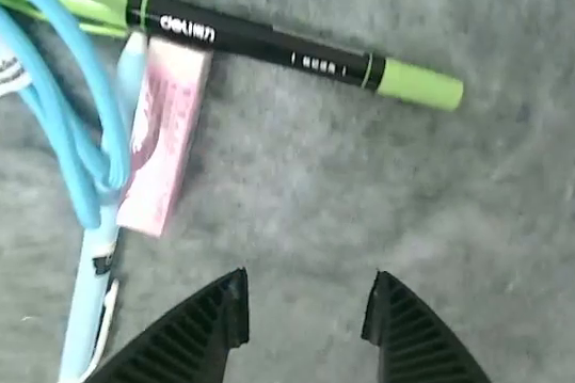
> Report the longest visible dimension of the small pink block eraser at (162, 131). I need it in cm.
6.6 cm
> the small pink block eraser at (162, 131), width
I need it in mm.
19 mm
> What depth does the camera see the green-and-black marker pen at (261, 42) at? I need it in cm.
15.4 cm
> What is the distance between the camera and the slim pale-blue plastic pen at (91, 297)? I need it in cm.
19.1 cm
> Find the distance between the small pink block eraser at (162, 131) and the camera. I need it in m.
0.162 m
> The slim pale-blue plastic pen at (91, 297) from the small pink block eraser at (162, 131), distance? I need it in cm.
7.6 cm
